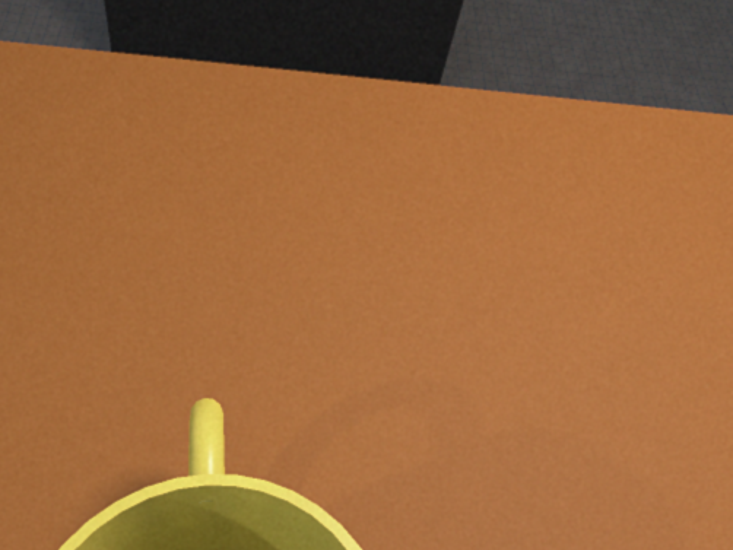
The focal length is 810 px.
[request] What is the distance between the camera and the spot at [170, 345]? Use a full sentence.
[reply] The z-distance from the camera to the spot at [170, 345] is 325 millimetres.
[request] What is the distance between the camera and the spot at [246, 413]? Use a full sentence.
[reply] The z-distance from the camera to the spot at [246, 413] is 312 millimetres.
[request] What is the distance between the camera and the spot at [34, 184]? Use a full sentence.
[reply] The z-distance from the camera to the spot at [34, 184] is 361 millimetres.
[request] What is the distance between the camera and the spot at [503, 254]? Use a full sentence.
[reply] The z-distance from the camera to the spot at [503, 254] is 377 millimetres.
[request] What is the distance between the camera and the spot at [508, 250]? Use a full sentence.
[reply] The z-distance from the camera to the spot at [508, 250] is 379 millimetres.
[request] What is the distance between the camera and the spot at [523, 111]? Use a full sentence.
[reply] The z-distance from the camera to the spot at [523, 111] is 436 millimetres.
